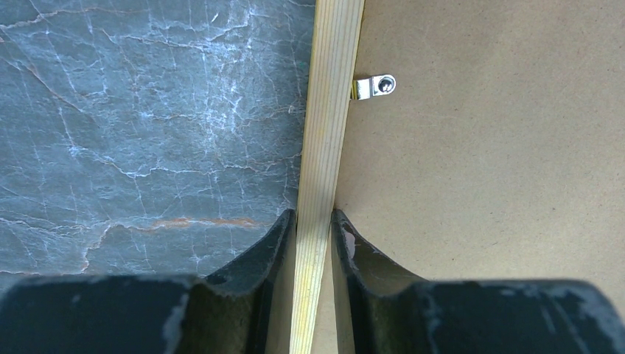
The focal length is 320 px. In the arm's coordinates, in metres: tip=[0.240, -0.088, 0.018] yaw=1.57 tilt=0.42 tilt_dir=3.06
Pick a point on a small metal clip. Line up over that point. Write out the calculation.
Small metal clip: pixel (374, 86)
Spot straight below the gripper: (313, 217)
Error right in the picture ≈ 0.025 m
Error up in the picture ≈ 0.059 m
Picture right, in the arm's axes = (cos(yaw), sin(yaw)) = (cos(1.57), sin(1.57)) = (0.001, 1.000)
Picture up, in the arm's axes = (-sin(yaw), cos(yaw)) = (-1.000, 0.001)
Move = error right × picture right + error up × picture up = 0.025 × (0.001, 1.000) + 0.059 × (-1.000, 0.001) = (-0.059, 0.025) m
Goal = tip + move = (0.240, -0.088) + (-0.059, 0.025) = (0.181, -0.063) m
Length of the move = √((-0.059)² + 0.025²) = 0.064 m
Lined up before the move (within 0.02 m)? 0.064 ≥ 0.02, so no
